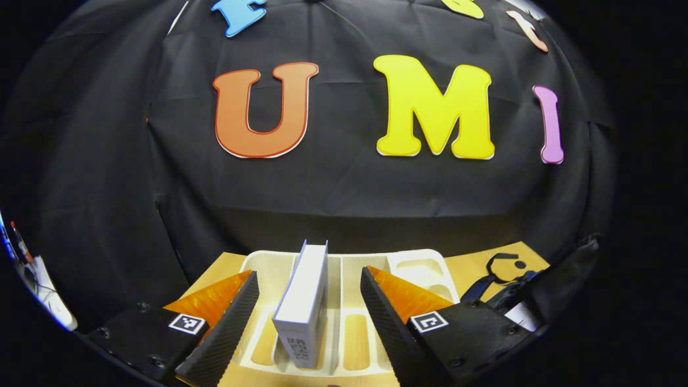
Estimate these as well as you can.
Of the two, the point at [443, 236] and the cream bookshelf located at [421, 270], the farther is the point at [443, 236].
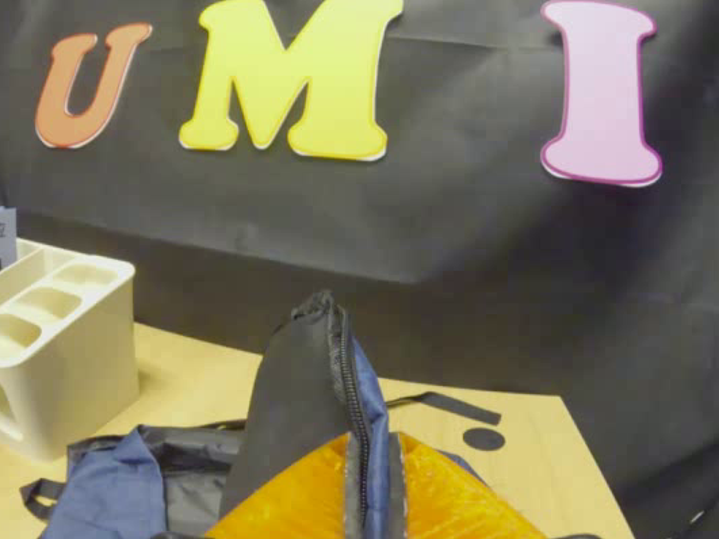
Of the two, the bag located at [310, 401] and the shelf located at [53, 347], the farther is the shelf.
